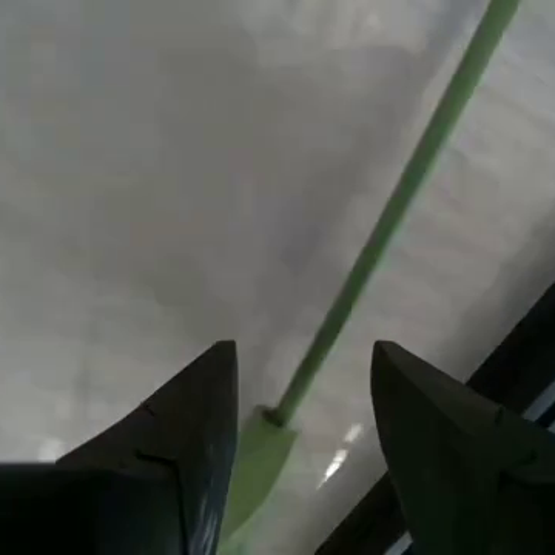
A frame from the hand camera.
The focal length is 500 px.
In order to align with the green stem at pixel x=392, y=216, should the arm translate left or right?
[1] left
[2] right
2
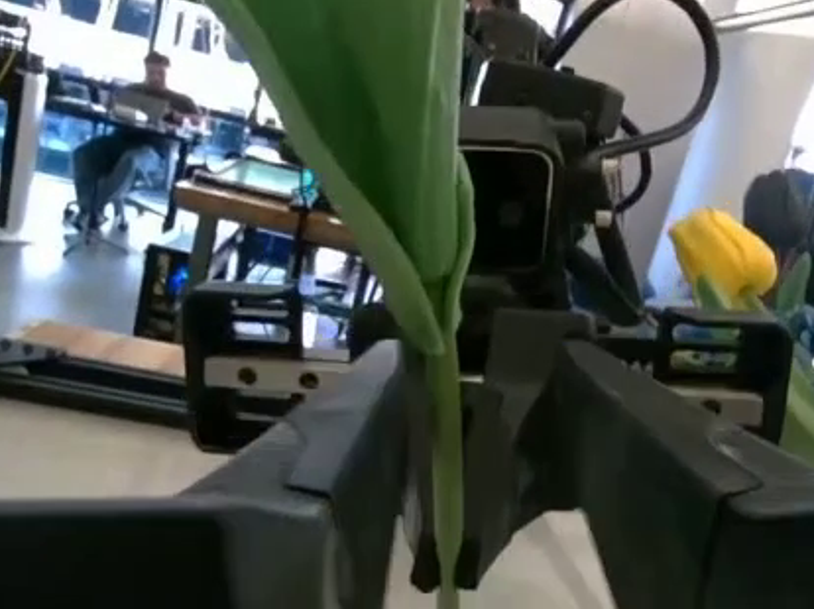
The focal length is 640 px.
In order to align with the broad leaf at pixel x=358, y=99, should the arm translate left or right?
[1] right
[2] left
2
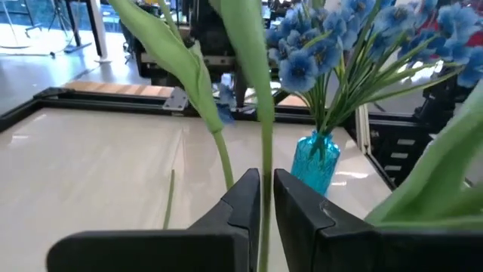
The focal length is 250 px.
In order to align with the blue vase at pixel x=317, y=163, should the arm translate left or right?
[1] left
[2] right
2
